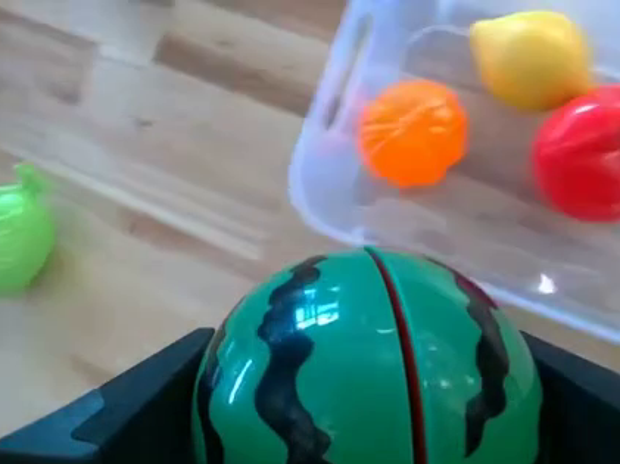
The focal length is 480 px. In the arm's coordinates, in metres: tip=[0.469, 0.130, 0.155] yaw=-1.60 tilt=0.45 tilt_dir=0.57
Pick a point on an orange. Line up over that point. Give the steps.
Orange: pixel (414, 120)
Going straight down, the gripper lands at: (355, 348)
Gap right in the picture ≈ 0.007 m
Gap up in the picture ≈ 0.089 m
Picture right, in the arm's axes = (cos(yaw), sin(yaw)) = (cos(-1.60), sin(-1.60)) = (-0.029, -1.000)
Picture up, in the arm's axes = (-sin(yaw), cos(yaw)) = (1.000, -0.029)
Move = gap right · picture right + gap up · picture up = 0.007 · (-0.029, -1.000) + 0.089 · (1.000, -0.029) = (0.089, -0.010) m
New position = tip + move = (0.469, 0.130) + (0.089, -0.010) = (0.558, 0.120) m
Length of the move = √(0.089² + (-0.010)²) = 0.090 m
Lined up before the move (within 0.02 m)? 0.090 ≥ 0.02, so no
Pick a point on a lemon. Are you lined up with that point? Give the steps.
Lemon: pixel (529, 44)
Going straight down, the gripper lands at: (355, 348)
Gap right in the picture ≈ 0.058 m
Gap up in the picture ≈ 0.119 m
Picture right, in the arm's axes = (cos(yaw), sin(yaw)) = (cos(-1.60), sin(-1.60)) = (-0.029, -1.000)
Picture up, in the arm's axes = (-sin(yaw), cos(yaw)) = (1.000, -0.029)
Move = gap right · picture right + gap up · picture up = 0.058 · (-0.029, -1.000) + 0.119 · (1.000, -0.029) = (0.117, -0.061) m
New position = tip + move = (0.469, 0.130) + (0.117, -0.061) = (0.586, 0.069) m
Length of the move = √(0.117² + (-0.061)²) = 0.132 m
Lined up (within 0.02 m)? 0.132 ≥ 0.02, so no
